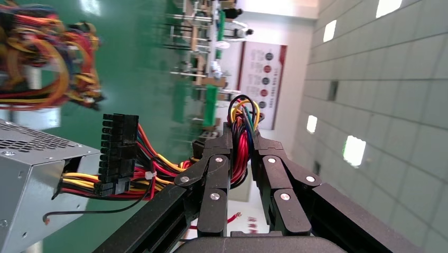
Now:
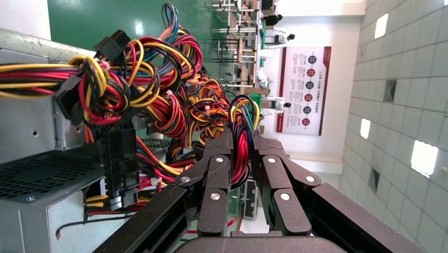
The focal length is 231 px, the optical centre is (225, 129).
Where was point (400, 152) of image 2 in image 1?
[337, 146]
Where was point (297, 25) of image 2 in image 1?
[256, 21]
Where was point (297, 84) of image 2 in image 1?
[253, 79]
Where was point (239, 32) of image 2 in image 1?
[195, 20]
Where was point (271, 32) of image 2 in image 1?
[231, 26]
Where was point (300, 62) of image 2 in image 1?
[258, 58]
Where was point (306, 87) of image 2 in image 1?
[262, 82]
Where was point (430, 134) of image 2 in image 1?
[360, 130]
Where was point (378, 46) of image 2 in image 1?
[326, 49]
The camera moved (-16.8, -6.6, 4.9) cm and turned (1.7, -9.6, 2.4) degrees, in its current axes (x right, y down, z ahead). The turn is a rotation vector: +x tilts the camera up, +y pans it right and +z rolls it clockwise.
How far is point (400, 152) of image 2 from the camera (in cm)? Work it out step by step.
In image 1: (337, 146)
Lens distortion: small
Without the rotation = (337, 146) rotated by (-1.7, 9.6, -2.4) degrees = (391, 149)
Parallax in x = 391 - 400 = -9 px, too small to triangulate
Depth: about 469.8 cm
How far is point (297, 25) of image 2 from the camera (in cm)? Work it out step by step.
In image 1: (256, 21)
Lens distortion: small
Without the rotation = (256, 21) rotated by (-1.7, 9.6, -2.4) degrees = (291, 24)
Parallax in x = 291 - 297 = -6 px, too small to triangulate
Depth: about 806.0 cm
